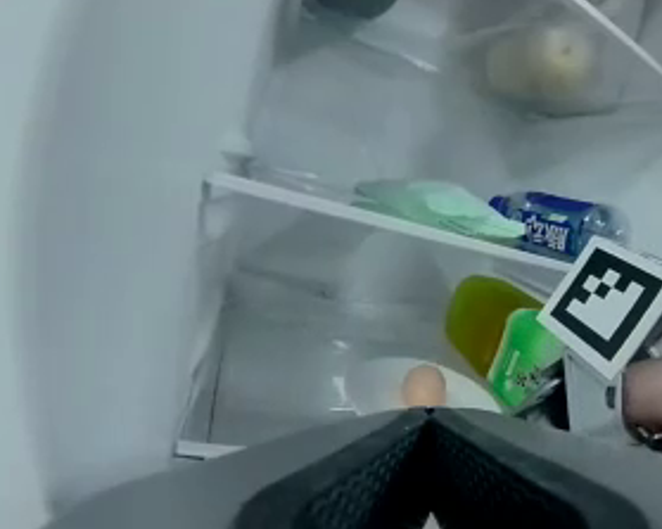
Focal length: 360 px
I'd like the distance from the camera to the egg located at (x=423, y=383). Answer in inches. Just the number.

12.3

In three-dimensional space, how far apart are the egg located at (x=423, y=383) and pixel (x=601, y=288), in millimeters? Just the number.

191

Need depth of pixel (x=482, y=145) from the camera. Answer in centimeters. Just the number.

48.4

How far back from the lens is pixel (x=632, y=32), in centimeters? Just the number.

27.1

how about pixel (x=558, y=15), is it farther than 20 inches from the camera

No

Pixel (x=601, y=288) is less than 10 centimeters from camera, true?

No

